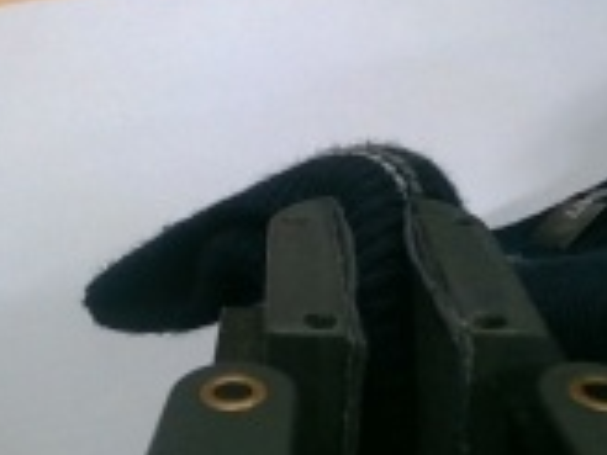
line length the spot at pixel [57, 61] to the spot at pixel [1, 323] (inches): 6
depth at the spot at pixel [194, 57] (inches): 16
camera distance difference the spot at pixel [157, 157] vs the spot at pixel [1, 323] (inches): 3
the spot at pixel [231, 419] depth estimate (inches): 3
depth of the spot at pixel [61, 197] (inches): 13
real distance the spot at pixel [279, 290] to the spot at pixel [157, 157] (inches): 11
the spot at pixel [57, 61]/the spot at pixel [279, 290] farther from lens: spot at pixel [57, 61]
